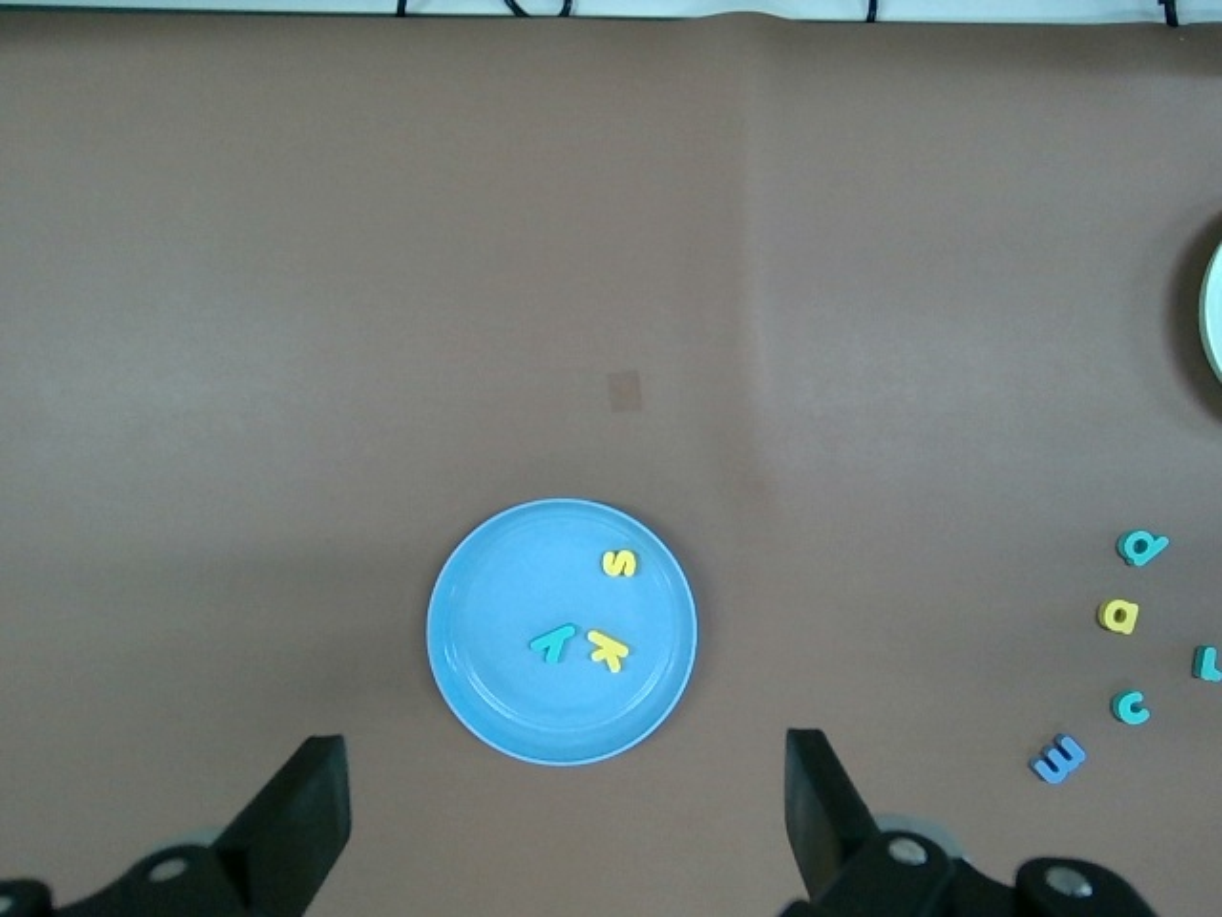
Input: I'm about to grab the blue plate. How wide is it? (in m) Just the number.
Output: 0.200
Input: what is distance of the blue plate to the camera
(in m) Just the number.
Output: 0.561
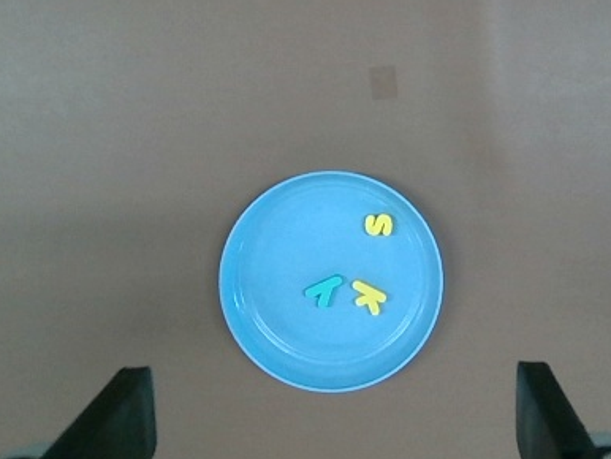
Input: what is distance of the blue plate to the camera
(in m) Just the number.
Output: 0.560
